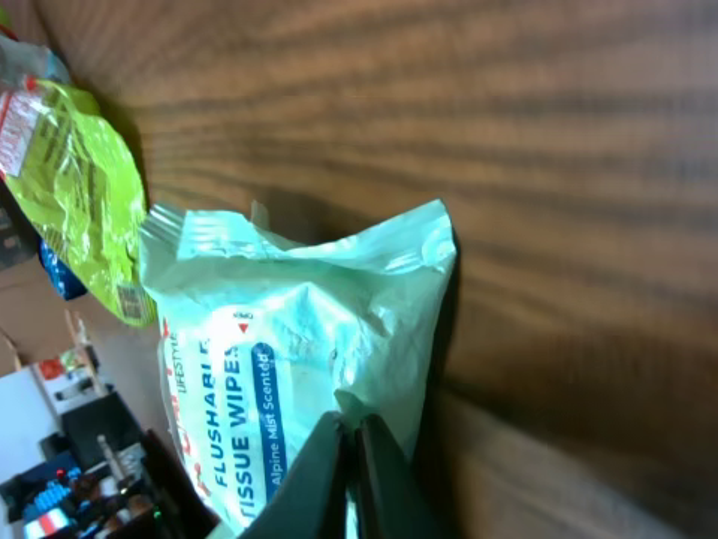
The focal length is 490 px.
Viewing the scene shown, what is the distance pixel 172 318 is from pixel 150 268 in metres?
0.015

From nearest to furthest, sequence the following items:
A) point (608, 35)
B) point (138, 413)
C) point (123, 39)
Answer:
point (608, 35)
point (123, 39)
point (138, 413)

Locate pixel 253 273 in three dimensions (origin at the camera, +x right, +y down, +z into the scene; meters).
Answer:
(-0.022, 0.001, 0.099)

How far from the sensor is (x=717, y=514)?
0.064m

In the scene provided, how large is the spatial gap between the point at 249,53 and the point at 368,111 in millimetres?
43

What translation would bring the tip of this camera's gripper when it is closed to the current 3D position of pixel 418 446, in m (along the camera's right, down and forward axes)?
(0.016, 0.008, 0.022)

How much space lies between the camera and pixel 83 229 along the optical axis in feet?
0.786

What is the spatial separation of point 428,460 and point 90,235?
0.205 m

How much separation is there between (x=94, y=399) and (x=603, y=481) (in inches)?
166.73

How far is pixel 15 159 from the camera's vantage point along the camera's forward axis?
23.0 cm

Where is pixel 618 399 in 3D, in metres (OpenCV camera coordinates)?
(0.037, 0.019, 0.070)

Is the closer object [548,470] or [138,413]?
[548,470]

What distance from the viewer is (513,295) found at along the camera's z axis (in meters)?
0.078

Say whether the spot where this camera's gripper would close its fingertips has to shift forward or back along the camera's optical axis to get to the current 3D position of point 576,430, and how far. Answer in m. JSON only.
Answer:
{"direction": "back", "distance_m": 0.017}

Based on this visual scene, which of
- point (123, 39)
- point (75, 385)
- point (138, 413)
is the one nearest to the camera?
point (123, 39)

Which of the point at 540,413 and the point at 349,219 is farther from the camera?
the point at 349,219

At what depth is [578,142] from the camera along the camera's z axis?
0.200ft

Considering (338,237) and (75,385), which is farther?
(75,385)

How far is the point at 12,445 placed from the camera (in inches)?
143.53

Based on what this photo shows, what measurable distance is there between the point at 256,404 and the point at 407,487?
0.045 meters

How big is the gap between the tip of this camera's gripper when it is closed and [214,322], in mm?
37

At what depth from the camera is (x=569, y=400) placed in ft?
0.252

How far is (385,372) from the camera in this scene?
8.9 cm

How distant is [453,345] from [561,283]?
1.13 inches

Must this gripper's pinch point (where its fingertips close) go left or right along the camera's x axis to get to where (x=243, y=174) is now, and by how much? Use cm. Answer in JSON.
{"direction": "left", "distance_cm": 3.1}

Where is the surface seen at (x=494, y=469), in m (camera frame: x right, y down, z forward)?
(0.027, 0.040, 0.097)

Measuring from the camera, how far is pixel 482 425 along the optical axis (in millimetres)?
95
